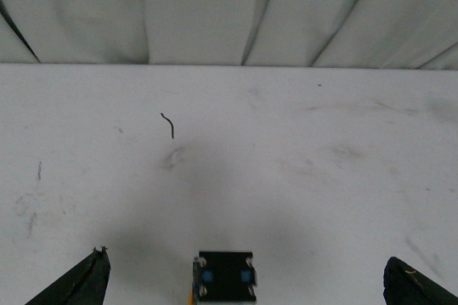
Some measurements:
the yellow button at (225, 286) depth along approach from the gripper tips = 6 centimetres.
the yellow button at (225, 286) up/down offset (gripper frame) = Down: 7 centimetres.
